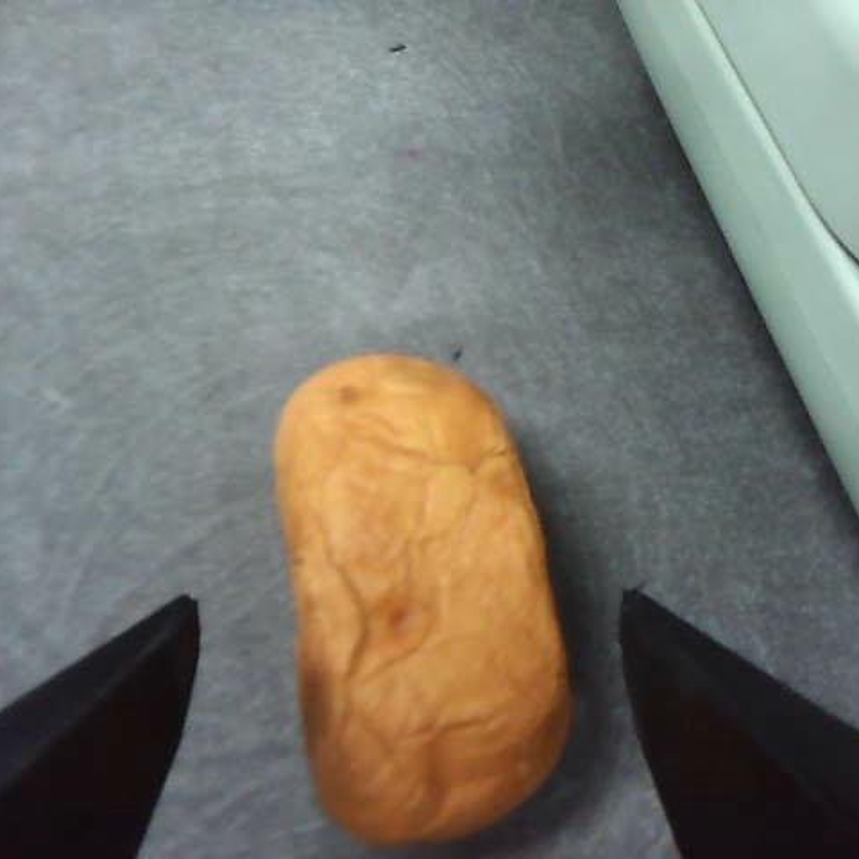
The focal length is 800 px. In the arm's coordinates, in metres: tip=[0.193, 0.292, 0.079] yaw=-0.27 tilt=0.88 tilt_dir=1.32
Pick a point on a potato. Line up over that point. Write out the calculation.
Potato: at (426, 648)
Where the gripper would land: (414, 636)
Error right in the picture ~ 0.003 m
Error up in the picture ~ -0.002 m
Picture right, in the arm's axes = (cos(yaw), sin(yaw)) = (cos(-0.27), sin(-0.27)) = (0.964, -0.267)
Picture up, in the arm's axes = (-sin(yaw), cos(yaw)) = (0.267, 0.964)
Move = error right * picture right + error up * picture up = 0.003 * (0.964, -0.267) + (-0.002) * (0.267, 0.964) = (0.002, -0.003) m
New position = tip + move = (0.193, 0.292) + (0.002, -0.003) = (0.195, 0.289) m
Length of the move = sqrt(0.002**2 + (-0.003)**2) = 0.004 m
Lined up before moving (within 0.02 m)? 0.004 < 0.02, so yes
